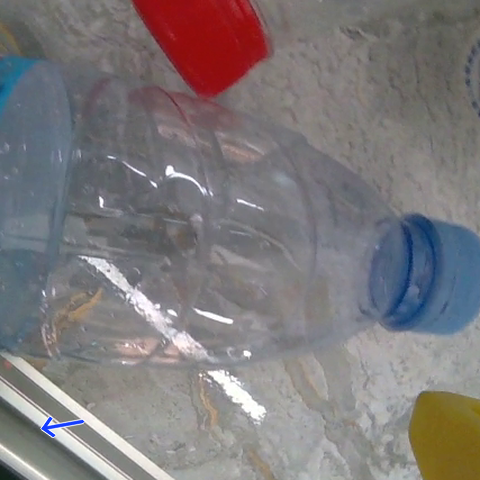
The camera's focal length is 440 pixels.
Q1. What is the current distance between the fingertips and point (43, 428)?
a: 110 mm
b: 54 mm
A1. a: 110 mm

